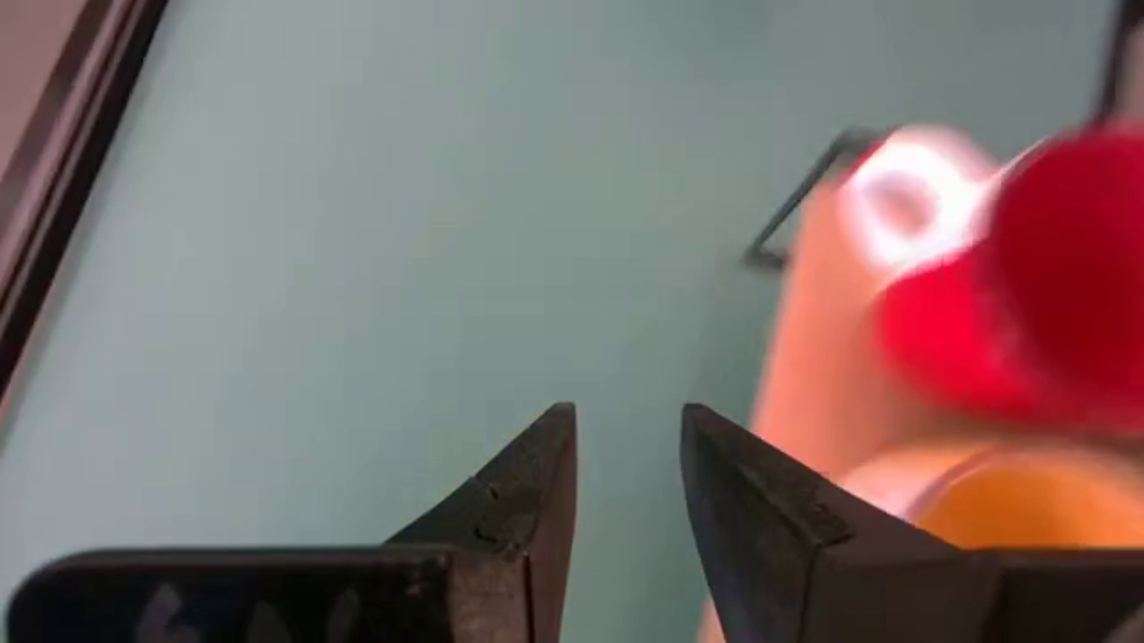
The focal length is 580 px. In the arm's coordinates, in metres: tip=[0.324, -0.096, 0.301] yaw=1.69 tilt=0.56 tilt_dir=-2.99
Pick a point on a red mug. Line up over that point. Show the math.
Red mug: pixel (1055, 252)
Going straight down, the gripper lands at: (602, 444)
Gap right in the image ~ 0.128 m
Gap up in the image ~ 0.050 m
Image right, in the arm's axes = (cos(yaw), sin(yaw)) = (cos(1.69), sin(1.69)) = (-0.119, 0.993)
Image up, in the arm's axes = (-sin(yaw), cos(yaw)) = (-0.993, -0.119)
Move = gap right * image right + gap up * image up = 0.128 * (-0.119, 0.993) + 0.050 * (-0.993, -0.119) = (-0.065, 0.121) m
Target = tip + move = (0.324, -0.096) + (-0.065, 0.121) = (0.259, 0.025) m
Distance to move = sqrt((-0.065)**2 + 0.121**2) = 0.137 m
Lined up before the move (within 0.02 m)? 0.137 >= 0.02, so no
